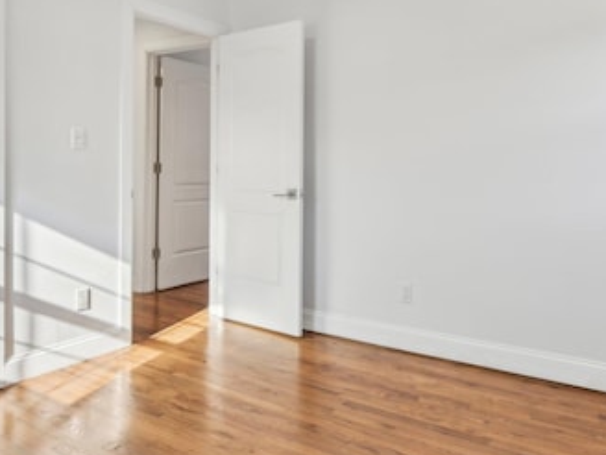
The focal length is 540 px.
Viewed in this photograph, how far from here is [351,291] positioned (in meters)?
3.72

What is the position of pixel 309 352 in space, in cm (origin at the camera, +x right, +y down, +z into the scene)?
(5, 76, 348)

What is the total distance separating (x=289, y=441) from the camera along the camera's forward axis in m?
2.38

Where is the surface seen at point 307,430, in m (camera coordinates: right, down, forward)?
(0.03, 0.87, 2.48)

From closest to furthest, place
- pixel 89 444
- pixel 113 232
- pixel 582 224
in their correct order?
pixel 89 444, pixel 582 224, pixel 113 232

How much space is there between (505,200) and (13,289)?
2.73m

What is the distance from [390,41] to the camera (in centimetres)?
336

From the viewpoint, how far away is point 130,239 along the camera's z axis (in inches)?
139

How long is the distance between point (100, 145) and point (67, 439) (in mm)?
1649

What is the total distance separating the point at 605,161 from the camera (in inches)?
108

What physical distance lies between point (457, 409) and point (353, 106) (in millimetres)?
1946

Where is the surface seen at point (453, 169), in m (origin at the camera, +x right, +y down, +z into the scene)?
(0.91, -0.36, 3.21)

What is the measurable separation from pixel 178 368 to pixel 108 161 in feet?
4.27

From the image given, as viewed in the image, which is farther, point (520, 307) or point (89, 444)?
point (520, 307)

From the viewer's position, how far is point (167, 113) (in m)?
4.99

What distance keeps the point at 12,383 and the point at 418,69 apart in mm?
2882

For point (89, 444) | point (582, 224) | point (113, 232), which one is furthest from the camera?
point (113, 232)

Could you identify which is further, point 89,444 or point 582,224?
point 582,224

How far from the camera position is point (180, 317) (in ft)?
14.0

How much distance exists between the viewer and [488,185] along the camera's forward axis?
3102 millimetres

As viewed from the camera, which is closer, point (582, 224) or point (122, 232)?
point (582, 224)

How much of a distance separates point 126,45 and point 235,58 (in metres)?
0.84

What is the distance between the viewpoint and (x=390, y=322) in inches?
140
